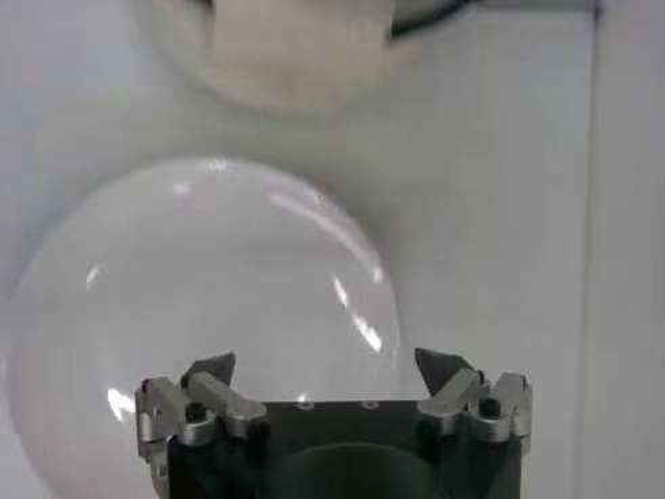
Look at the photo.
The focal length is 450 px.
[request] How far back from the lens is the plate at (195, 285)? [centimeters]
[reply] It's about 36.9 centimeters away.
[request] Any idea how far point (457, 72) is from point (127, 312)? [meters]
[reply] 0.377 meters
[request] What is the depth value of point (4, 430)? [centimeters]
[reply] Roughly 33.2 centimeters.
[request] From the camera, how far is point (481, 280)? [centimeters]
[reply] 44.3 centimeters, roughly.
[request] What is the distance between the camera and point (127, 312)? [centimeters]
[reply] Roughly 35.3 centimeters.
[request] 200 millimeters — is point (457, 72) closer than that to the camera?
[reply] no
